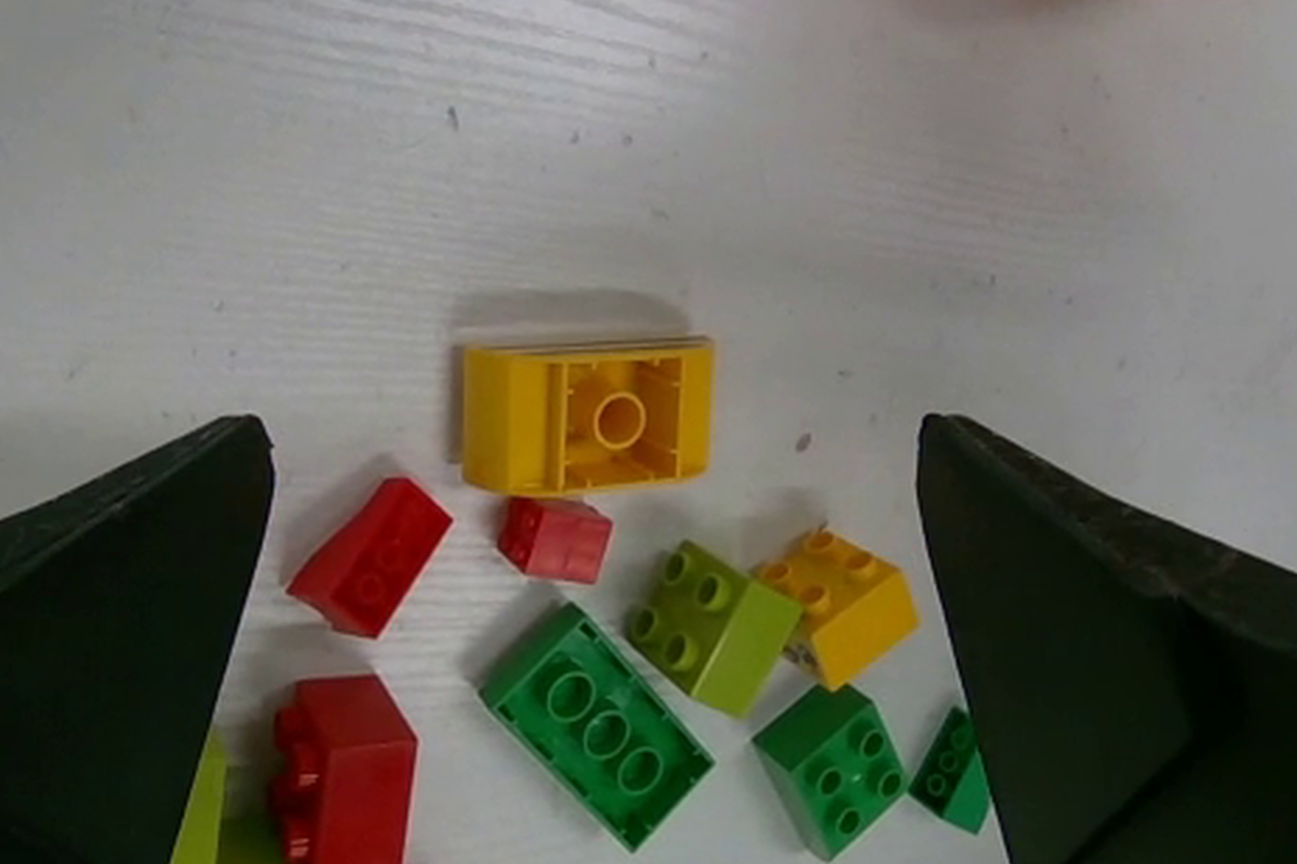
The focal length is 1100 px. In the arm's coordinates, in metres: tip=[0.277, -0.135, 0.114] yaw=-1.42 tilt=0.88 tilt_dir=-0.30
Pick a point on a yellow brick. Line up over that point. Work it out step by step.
Yellow brick: pixel (588, 409)
Going straight down, the gripper lands at: (381, 344)
Error right in the picture ≈ 0.041 m
Error up in the picture ≈ -0.015 m
Picture right, in the arm's axes = (cos(yaw), sin(yaw)) = (cos(-1.42), sin(-1.42)) = (0.150, -0.989)
Picture up, in the arm's axes = (-sin(yaw), cos(yaw)) = (0.989, 0.150)
Move = error right × picture right + error up × picture up = 0.041 × (0.150, -0.989) + (-0.015) × (0.989, 0.150) = (-0.009, -0.043) m
Target = tip + move = (0.277, -0.135) + (-0.009, -0.043) = (0.268, -0.178) m
Distance to move = √((-0.009)² + (-0.043)²) = 0.044 m
Lined up already (within 0.02 m)? 0.044 ≥ 0.02, so no
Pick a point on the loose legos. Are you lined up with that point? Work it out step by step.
Loose legos: pixel (599, 725)
Going straight down, the gripper lands at: (381, 344)
Error right in the picture ≈ 0.050 m
Error up in the picture ≈ -0.101 m
Picture right, in the arm's axes = (cos(yaw), sin(yaw)) = (cos(-1.42), sin(-1.42)) = (0.150, -0.989)
Picture up, in the arm's axes = (-sin(yaw), cos(yaw)) = (0.989, 0.150)
Move = error right × picture right + error up × picture up = 0.050 × (0.150, -0.989) + (-0.101) × (0.989, 0.150) = (-0.092, -0.065) m
Target = tip + move = (0.277, -0.135) + (-0.092, -0.065) = (0.185, -0.200) m
Distance to move = √((-0.092)² + (-0.065)²) = 0.113 m
Lined up (within 0.02 m)? 0.113 ≥ 0.02, so no
